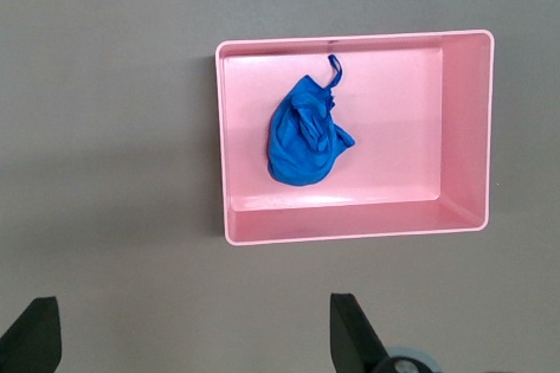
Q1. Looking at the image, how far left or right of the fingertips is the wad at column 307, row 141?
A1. 11.9cm to the right

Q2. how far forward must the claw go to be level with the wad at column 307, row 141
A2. 42.3cm

